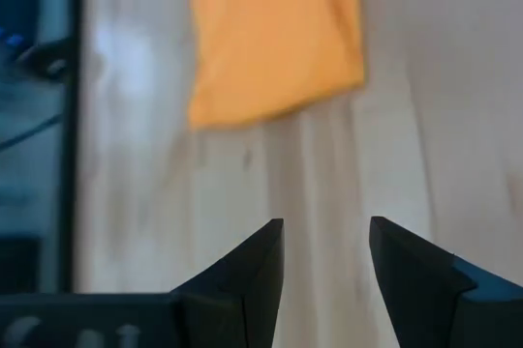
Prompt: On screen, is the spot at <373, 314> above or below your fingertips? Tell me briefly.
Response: In the photo, the spot at <373, 314> is below the fingertips.

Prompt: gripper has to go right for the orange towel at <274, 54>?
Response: no

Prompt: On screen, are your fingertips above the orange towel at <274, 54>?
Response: No.

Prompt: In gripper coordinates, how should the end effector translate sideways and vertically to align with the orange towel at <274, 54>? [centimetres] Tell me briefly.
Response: You'd move 3.0 centimetres left and 6.3 centimetres up.

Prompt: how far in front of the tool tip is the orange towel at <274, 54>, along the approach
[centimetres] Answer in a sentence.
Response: Along the gripper's pointing direction, the orange towel at <274, 54> lies ahead of the fingertips by 19.8 centimetres.

